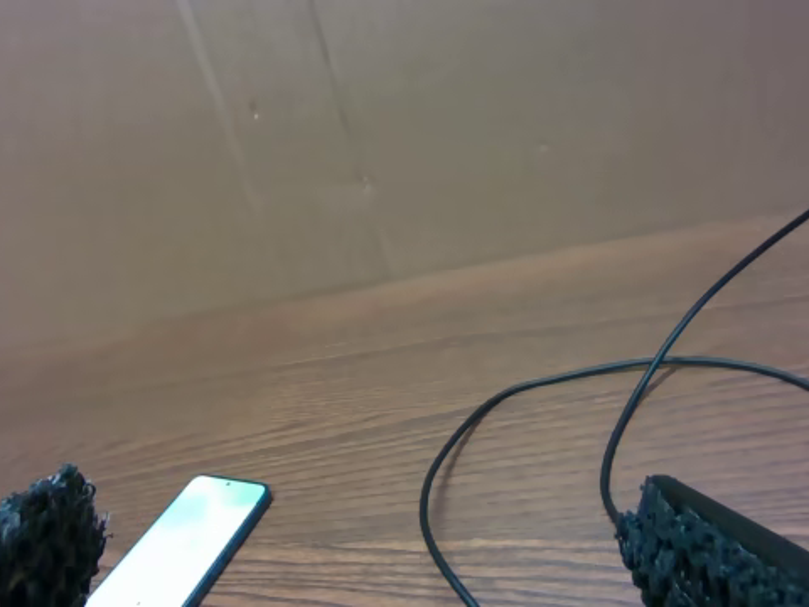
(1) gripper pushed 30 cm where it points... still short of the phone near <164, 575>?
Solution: Nope.
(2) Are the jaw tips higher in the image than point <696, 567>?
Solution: Yep.
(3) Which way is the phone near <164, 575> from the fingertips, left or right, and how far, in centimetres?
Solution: Left by 13.0 cm.
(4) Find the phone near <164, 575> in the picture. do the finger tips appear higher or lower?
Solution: Higher.
